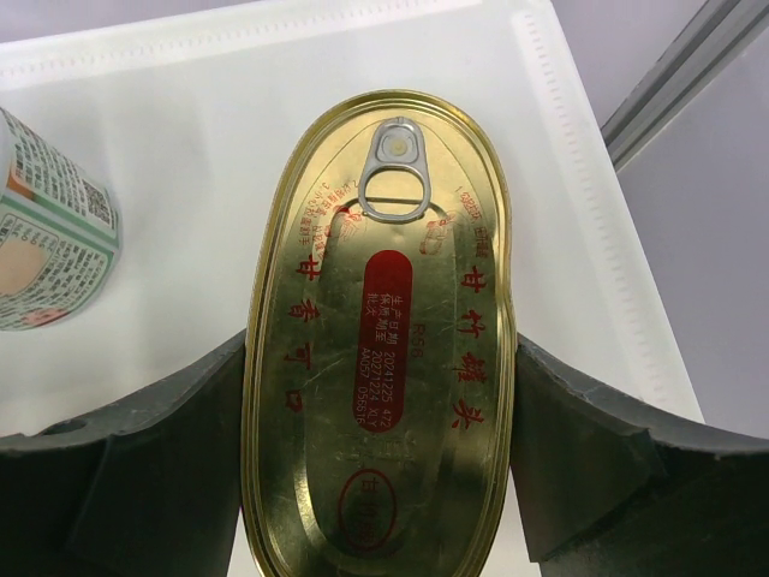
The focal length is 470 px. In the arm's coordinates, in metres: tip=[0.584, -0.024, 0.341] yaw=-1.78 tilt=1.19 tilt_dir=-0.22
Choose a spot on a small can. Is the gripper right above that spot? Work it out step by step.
Small can: at (60, 222)
Where the gripper would land: (378, 342)
Error right in the picture ≈ -0.096 m
Error up in the picture ≈ 0.032 m
Picture right, in the arm's axes = (cos(yaw), sin(yaw)) = (cos(-1.78), sin(-1.78)) = (-0.208, -0.978)
Picture up, in the arm's axes = (-sin(yaw), cos(yaw)) = (0.978, -0.208)
Move = error right × picture right + error up × picture up = -0.096 × (-0.208, -0.978) + 0.032 × (0.978, -0.208) = (0.051, 0.087) m
Goal = tip + move = (0.584, -0.024) + (0.051, 0.087) = (0.635, 0.063) m
Length of the move = √(0.051² + 0.087²) = 0.101 m
Lined up (within 0.02 m)? 0.101 ≥ 0.02, so no
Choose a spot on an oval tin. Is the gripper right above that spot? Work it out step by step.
Oval tin: at (377, 399)
Where the gripper would land: (378, 342)
Error right in the picture ≈ 0.000 m
Error up in the picture ≈ -0.019 m
Picture right, in the arm's axes = (cos(yaw), sin(yaw)) = (cos(-1.78), sin(-1.78)) = (-0.208, -0.978)
Picture up, in the arm's axes = (-sin(yaw), cos(yaw)) = (0.978, -0.208)
Move = error right × picture right + error up × picture up = 0.000 × (-0.208, -0.978) + (-0.019) × (0.978, -0.208) = (-0.019, 0.004) m
Goal = tip + move = (0.584, -0.024) + (-0.019, 0.004) = (0.565, -0.020) m
Length of the move = √((-0.019)² + 0.004²) = 0.019 m
Lined up (within 0.02 m)? 0.019 < 0.02, so yes
